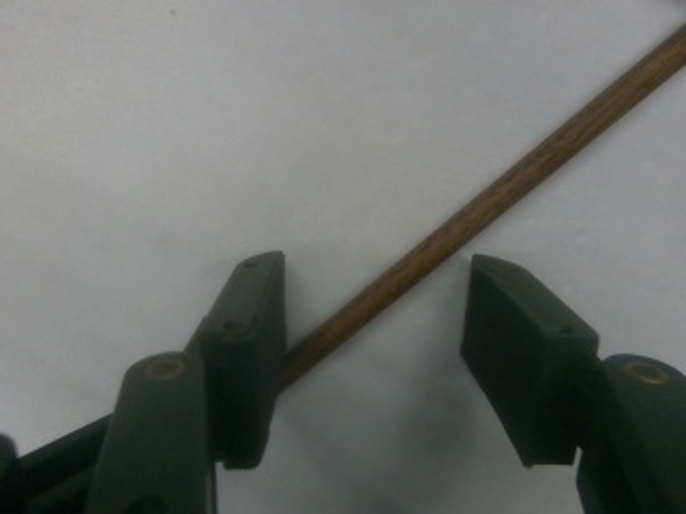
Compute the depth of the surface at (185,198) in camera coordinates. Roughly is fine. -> 11 cm
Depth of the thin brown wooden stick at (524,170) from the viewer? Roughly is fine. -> 11 cm
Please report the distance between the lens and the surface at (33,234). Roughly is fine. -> 11 cm
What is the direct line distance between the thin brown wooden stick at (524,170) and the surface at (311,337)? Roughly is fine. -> 6 cm
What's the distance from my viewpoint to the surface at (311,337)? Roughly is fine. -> 11 cm
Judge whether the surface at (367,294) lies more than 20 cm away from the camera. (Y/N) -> N
